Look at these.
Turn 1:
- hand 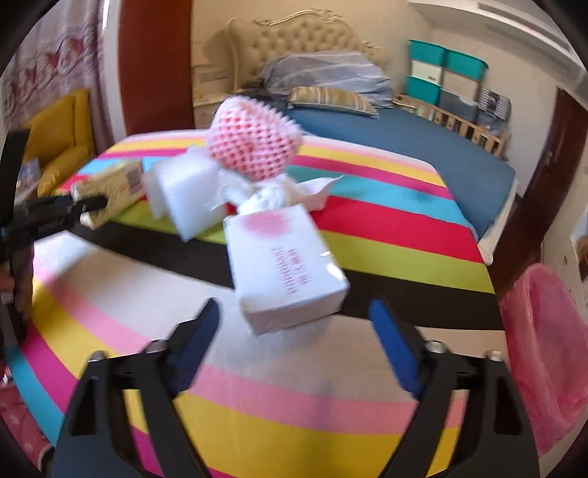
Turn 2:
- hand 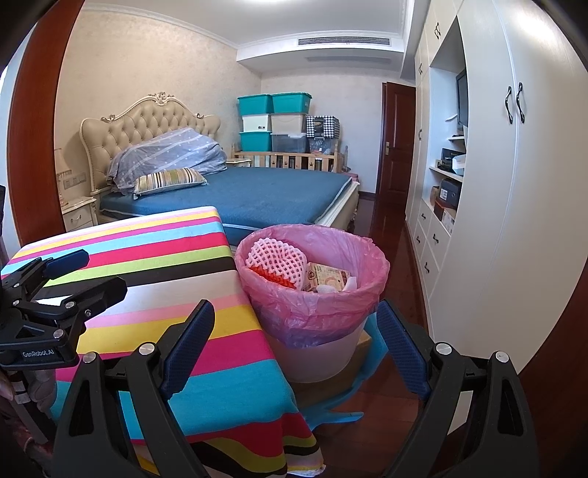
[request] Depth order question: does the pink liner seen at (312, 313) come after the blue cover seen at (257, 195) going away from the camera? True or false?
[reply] false
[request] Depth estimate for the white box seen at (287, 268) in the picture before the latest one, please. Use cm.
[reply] 13.6 cm
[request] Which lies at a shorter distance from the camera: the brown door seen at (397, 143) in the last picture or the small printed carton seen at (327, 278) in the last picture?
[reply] the small printed carton
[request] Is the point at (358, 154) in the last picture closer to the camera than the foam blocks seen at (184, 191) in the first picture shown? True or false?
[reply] false
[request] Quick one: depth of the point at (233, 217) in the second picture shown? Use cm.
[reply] 99.8 cm
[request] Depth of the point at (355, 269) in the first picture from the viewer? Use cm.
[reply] 18.8 cm
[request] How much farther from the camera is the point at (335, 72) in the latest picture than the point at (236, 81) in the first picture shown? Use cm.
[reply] 163.6 cm
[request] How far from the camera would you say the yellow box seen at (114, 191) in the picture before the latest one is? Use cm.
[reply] 19.7 cm
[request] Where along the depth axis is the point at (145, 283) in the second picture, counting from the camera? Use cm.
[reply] 28.9 cm
